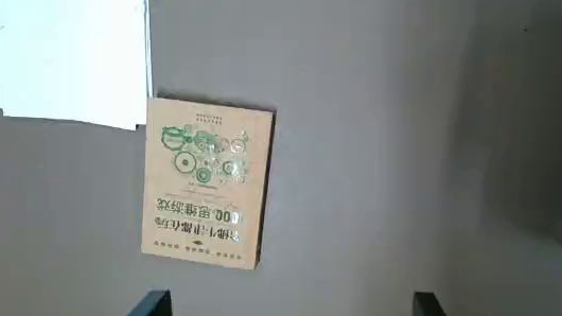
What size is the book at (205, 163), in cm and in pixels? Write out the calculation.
Actual span ≈ 22.9 cm
Edge pixels: (195, 261), (211, 105)
Span in pixels = √((211 - 195)² + (261 - 105)²) = 157 px
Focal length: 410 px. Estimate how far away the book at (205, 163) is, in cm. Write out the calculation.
Distance = focal length · actual span / span in pixels = 410 · 22.9 / 157 = 59.8 cm
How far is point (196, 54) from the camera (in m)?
0.555
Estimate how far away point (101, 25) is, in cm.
55.4
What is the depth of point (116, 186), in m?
0.601
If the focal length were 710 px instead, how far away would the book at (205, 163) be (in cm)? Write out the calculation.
Distance = focal length · actual span / span in pixels = 710 · 22.9 / 157 = 103.6 cm
